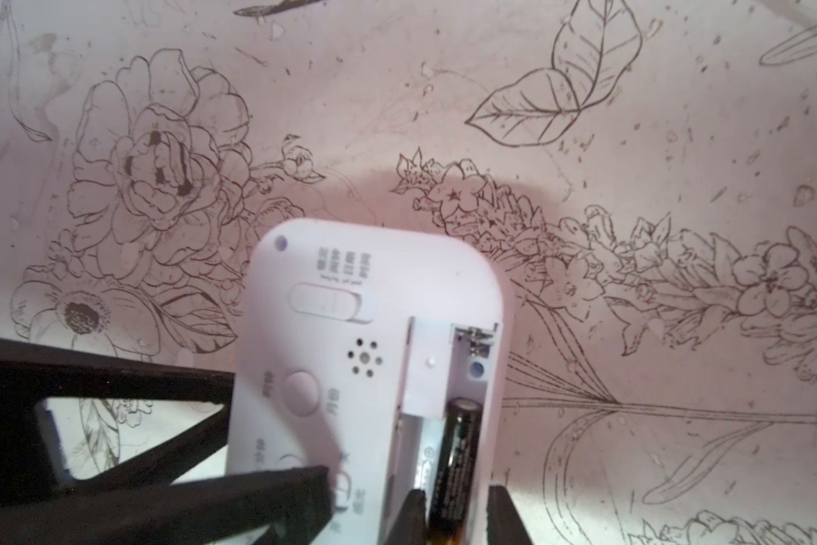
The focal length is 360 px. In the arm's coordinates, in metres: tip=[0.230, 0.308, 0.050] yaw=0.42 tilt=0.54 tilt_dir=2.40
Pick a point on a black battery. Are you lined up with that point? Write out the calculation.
Black battery: at (453, 478)
Where the gripper would land: (458, 510)
Gap right in the picture ≈ 0.000 m
Gap up in the picture ≈ 0.009 m
Picture right, in the arm's axes = (cos(yaw), sin(yaw)) = (cos(0.42), sin(0.42)) = (0.913, 0.408)
Picture up, in the arm's axes = (-sin(yaw), cos(yaw)) = (-0.408, 0.913)
Move = gap right · picture right + gap up · picture up = 0.000 · (0.913, 0.408) + 0.009 · (-0.408, 0.913) = (-0.004, 0.008) m
Goal = tip + move = (0.230, 0.308) + (-0.004, 0.008) = (0.226, 0.316) m
Length of the move = √((-0.004)² + 0.008²) = 0.009 m
Lined up (within 0.02 m)? 0.009 < 0.02, so yes
